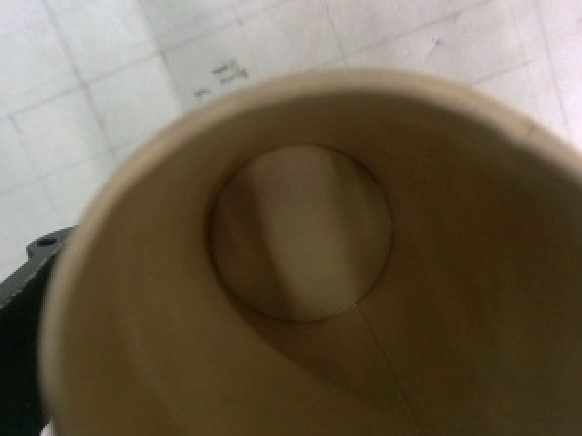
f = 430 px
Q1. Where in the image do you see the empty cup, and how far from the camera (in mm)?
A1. x=310, y=229, 126 millimetres

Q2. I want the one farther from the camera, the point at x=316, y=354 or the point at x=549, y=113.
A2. The point at x=549, y=113.

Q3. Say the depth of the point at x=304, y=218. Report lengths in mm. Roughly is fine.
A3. ~125 millimetres.

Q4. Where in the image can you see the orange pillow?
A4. No orange pillow visible.

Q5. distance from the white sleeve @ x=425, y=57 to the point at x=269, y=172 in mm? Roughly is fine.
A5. Not in view.

